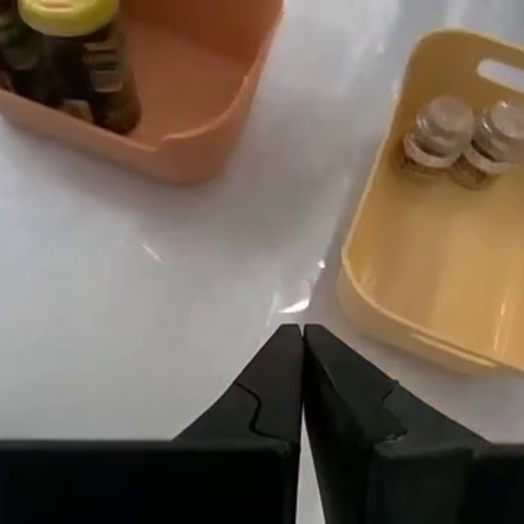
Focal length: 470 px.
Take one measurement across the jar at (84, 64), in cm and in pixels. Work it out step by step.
Physical size ≈ 4.5 cm
Endpoints: (52, 71), (128, 55)
Size in pixels = √((128 - 52)² + (71 - 55)²) = 78 px
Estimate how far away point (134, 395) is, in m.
0.284
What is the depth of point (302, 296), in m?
0.315
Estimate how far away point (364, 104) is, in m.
0.374
